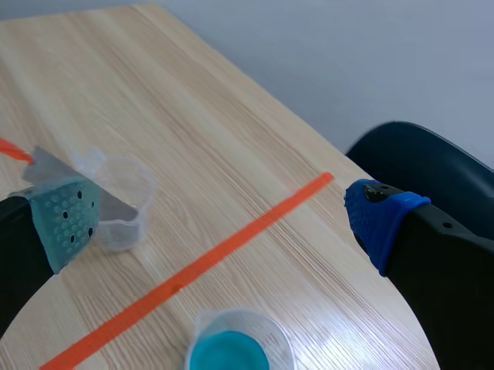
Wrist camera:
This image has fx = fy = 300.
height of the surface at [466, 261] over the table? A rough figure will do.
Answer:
32 cm
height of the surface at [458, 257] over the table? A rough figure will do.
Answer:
31 cm
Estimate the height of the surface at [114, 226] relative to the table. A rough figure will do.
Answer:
8 cm
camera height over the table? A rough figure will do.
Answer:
37 cm
